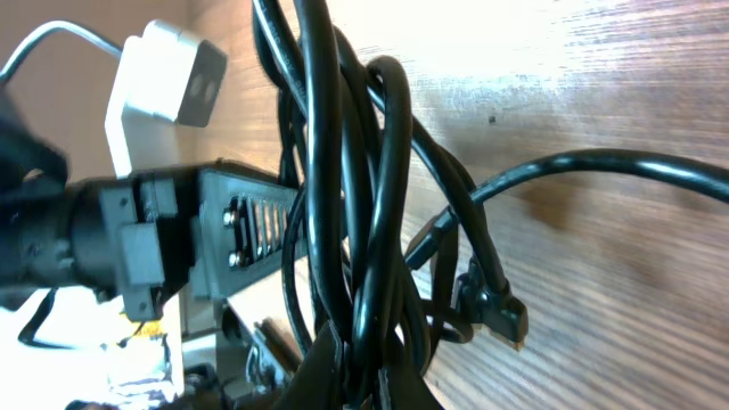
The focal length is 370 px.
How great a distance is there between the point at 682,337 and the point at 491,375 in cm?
10.6

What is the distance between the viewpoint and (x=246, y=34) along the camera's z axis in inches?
19.98

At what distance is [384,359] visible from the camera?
0.248 feet

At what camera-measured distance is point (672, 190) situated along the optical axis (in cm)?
15.0

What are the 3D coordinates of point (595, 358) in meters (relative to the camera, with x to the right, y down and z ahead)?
(0.115, 0.076, 0.179)

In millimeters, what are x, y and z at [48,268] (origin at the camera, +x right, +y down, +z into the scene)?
(-150, 31, 176)

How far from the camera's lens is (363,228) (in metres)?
0.082

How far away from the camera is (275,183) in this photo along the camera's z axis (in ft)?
0.622

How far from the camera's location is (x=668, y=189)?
5.96 inches

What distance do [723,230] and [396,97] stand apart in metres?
0.145

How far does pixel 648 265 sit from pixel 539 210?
5.3 centimetres

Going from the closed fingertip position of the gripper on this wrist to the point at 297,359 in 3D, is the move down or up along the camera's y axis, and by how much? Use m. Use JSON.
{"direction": "down", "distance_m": 0.155}

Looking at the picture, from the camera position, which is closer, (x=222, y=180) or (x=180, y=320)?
(x=222, y=180)

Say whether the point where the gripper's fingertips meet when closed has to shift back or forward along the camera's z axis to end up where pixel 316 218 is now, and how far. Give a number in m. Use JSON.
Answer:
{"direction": "back", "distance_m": 0.021}

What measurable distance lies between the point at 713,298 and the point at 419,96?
0.617 feet

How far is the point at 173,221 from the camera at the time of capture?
0.163m

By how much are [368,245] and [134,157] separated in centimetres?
14.3

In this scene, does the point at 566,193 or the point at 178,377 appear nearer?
the point at 566,193

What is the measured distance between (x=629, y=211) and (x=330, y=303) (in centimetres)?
15.3

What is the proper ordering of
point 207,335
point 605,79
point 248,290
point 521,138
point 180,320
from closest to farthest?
point 605,79, point 521,138, point 248,290, point 180,320, point 207,335

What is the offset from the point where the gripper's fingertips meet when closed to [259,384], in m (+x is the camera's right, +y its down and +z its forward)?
(-0.130, 0.197, 0.377)

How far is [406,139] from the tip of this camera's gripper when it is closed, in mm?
52

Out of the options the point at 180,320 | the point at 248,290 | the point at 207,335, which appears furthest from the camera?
the point at 207,335

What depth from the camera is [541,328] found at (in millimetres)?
200

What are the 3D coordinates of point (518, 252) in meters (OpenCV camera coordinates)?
(0.089, 0.027, 0.207)

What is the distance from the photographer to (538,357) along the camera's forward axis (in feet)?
0.666

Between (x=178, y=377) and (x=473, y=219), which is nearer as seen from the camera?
(x=473, y=219)
